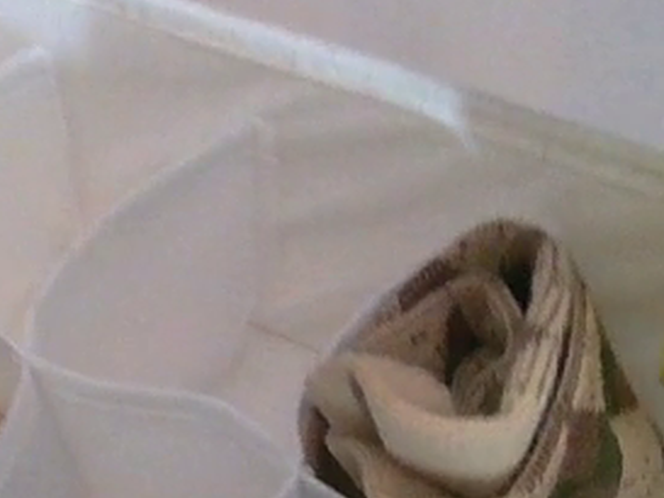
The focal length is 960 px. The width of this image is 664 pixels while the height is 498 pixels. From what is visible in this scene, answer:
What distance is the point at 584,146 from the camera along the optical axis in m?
0.197

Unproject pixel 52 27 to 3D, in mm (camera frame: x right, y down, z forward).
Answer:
(-71, -56, 245)

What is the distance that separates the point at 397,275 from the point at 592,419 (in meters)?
0.085

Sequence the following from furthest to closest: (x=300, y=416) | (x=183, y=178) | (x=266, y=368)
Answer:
(x=266, y=368)
(x=183, y=178)
(x=300, y=416)

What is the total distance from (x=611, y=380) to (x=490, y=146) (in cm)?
5.5

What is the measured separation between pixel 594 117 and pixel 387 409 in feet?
0.796

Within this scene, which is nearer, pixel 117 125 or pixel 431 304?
pixel 431 304

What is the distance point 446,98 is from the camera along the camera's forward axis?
0.205 meters

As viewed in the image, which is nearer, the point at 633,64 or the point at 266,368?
the point at 266,368

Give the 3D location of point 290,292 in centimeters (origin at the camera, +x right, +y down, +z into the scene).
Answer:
(-1.2, 1.3, 26.9)

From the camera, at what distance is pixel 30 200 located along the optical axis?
27.0cm

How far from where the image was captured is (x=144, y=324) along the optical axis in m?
0.239

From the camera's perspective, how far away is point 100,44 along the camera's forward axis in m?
0.240

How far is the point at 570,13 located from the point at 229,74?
0.223 m

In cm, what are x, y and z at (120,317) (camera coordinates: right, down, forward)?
(-5.1, 1.7, 22.8)

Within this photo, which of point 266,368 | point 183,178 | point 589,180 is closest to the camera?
point 589,180

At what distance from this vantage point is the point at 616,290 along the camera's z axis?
0.210 metres

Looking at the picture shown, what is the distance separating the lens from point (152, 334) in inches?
9.57

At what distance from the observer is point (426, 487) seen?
0.500ft

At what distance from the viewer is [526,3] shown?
41.0cm

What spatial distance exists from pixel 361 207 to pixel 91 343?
0.072 m

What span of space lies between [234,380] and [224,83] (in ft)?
0.306
